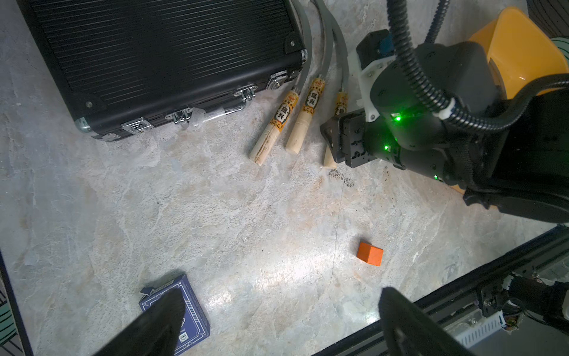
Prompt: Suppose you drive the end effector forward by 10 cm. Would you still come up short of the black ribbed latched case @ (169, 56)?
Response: Yes

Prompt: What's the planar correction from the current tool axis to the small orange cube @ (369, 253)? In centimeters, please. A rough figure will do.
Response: Right 16 cm / down 18 cm

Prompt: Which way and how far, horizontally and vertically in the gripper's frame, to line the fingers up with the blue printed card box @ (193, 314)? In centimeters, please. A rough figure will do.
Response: Left 12 cm / down 20 cm

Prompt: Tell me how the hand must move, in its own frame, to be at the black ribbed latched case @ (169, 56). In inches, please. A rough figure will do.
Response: Left 5 in / up 4 in / forward 8 in

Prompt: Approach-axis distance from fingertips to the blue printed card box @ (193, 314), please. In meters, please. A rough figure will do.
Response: 0.11 m

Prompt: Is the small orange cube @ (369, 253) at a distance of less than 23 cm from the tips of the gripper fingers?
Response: No

